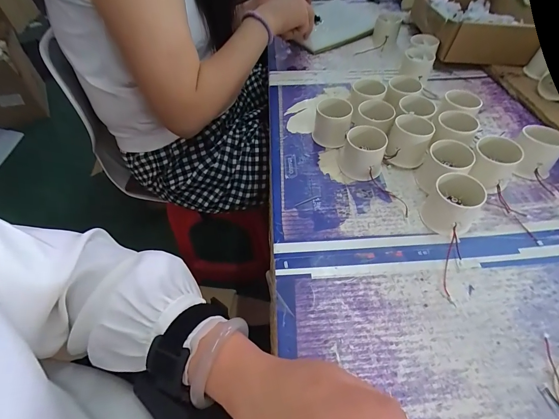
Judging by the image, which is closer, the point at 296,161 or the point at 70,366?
the point at 70,366

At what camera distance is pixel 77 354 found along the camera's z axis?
0.29 m

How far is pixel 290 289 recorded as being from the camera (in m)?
0.31

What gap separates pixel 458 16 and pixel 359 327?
65.2 cm

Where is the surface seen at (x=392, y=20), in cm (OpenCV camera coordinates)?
(23.4, -39.0, 59.4)

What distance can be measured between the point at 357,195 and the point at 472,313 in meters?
0.17

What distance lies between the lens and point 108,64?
46.3cm

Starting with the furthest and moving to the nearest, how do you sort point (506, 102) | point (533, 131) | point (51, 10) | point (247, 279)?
point (247, 279)
point (506, 102)
point (51, 10)
point (533, 131)

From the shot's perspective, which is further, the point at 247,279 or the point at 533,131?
the point at 247,279

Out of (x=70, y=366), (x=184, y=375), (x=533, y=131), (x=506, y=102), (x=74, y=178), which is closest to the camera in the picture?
(x=184, y=375)

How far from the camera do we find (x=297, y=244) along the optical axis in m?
0.34

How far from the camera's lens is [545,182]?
36.9 cm

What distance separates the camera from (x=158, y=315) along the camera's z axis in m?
0.26

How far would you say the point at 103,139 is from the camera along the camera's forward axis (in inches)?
25.71

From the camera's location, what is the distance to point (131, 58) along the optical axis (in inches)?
18.47

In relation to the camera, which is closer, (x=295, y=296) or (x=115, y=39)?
(x=295, y=296)

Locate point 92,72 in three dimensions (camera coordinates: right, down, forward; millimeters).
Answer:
(-289, -213, 472)

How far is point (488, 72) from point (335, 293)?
522mm

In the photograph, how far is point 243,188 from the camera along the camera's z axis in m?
0.61

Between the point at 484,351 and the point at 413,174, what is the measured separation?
0.22 metres

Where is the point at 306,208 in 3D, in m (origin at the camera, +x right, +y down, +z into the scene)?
(0.035, -0.002, 0.370)

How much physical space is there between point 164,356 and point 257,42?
0.46 m

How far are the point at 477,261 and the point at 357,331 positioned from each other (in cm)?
15.6
